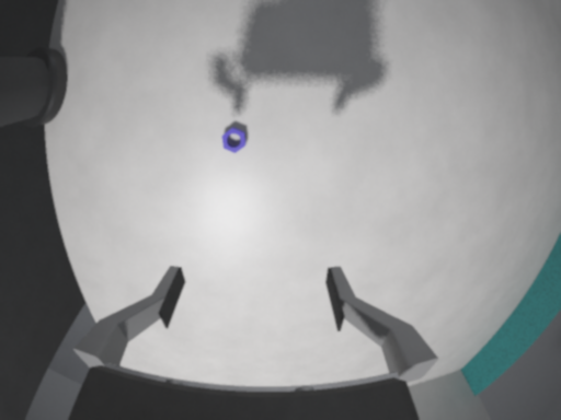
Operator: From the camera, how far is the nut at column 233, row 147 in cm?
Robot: 20.4 cm
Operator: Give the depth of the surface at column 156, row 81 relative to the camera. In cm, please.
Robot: 17.7 cm
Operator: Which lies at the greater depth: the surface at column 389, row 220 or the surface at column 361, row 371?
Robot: The surface at column 361, row 371
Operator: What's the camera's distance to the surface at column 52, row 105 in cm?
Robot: 15.3 cm
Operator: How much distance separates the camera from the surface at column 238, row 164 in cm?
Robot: 21.8 cm
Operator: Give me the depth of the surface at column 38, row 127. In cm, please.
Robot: 34.5 cm
